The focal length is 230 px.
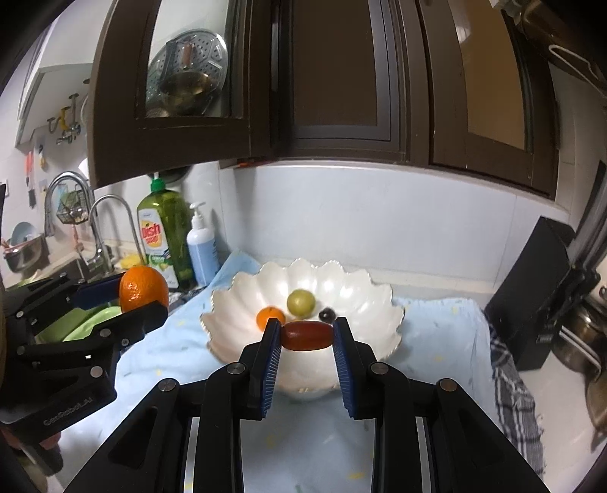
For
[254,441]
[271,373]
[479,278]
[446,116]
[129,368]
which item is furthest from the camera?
[479,278]

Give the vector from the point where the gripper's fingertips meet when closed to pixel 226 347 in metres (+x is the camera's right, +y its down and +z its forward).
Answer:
(-0.107, 0.077, 0.152)

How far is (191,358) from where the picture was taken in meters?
0.30

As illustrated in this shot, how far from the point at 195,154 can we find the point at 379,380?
0.34m

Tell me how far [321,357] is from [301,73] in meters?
0.60

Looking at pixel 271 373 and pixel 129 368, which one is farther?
pixel 129 368

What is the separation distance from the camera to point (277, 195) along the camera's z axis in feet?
1.39

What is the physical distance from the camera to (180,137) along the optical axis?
9.93 inches

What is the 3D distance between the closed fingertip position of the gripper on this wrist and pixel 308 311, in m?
0.24

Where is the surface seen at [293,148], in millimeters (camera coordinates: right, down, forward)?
(-31, -265, 508)

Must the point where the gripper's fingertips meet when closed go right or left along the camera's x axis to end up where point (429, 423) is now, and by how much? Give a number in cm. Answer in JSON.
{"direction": "right", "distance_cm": 3.9}

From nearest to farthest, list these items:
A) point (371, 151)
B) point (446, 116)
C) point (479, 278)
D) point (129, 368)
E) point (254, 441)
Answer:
1. point (254, 441)
2. point (129, 368)
3. point (446, 116)
4. point (479, 278)
5. point (371, 151)

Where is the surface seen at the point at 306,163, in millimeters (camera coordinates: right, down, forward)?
(-1, -179, 402)

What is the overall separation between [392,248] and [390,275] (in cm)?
5.4

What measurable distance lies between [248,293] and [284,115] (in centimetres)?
42.2

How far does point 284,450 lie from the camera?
187 millimetres

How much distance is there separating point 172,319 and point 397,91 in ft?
2.15

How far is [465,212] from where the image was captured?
0.34m

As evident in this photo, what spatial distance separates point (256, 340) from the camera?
0.33 m

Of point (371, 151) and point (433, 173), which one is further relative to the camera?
point (371, 151)

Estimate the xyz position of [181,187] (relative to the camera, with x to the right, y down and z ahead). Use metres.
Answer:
(-0.292, -0.171, 0.470)

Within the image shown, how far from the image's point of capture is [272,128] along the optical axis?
1.500ft

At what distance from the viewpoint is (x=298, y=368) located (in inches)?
11.46

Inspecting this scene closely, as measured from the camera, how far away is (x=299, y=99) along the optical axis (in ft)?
1.52

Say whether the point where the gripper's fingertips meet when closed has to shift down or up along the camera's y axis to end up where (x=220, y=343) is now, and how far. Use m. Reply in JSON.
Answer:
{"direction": "down", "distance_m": 0.070}

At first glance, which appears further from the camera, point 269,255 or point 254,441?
point 269,255

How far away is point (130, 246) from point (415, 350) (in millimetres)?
836
